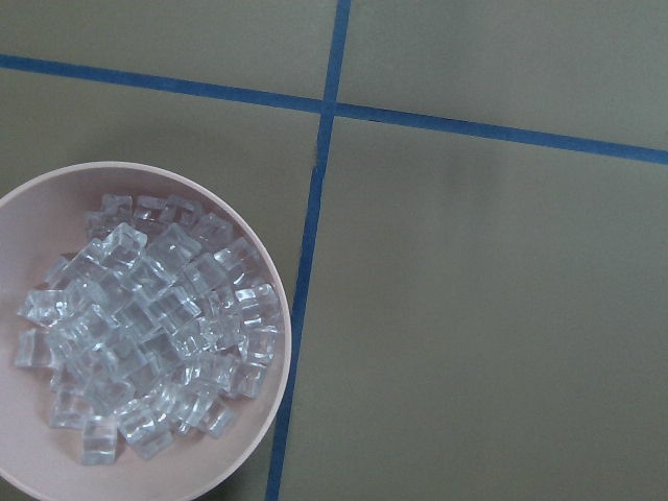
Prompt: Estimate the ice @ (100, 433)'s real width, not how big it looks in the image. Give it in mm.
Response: ~21mm.

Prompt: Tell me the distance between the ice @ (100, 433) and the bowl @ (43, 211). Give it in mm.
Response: ~148mm.

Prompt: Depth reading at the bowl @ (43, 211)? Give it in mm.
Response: ~296mm.

